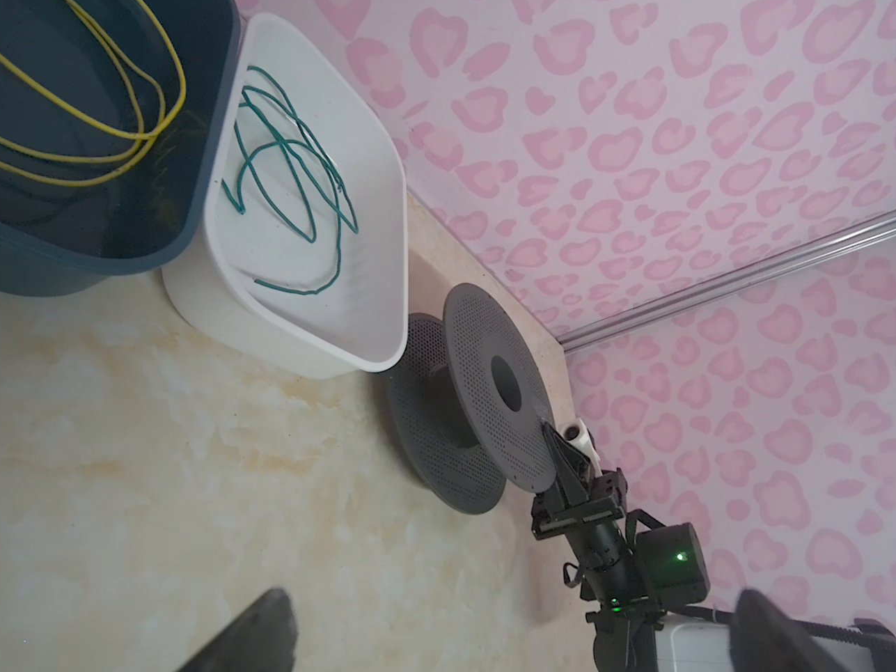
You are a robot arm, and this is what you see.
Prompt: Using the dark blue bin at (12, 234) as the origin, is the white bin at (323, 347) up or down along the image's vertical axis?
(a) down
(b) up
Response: (a) down

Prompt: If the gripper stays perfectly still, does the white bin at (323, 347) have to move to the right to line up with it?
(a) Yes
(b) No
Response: (a) Yes

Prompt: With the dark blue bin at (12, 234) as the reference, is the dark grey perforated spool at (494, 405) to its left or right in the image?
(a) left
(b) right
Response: (b) right

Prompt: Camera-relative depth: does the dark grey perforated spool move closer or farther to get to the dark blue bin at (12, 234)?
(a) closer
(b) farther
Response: (a) closer

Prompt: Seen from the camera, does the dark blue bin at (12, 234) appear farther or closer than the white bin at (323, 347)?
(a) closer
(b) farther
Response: (a) closer

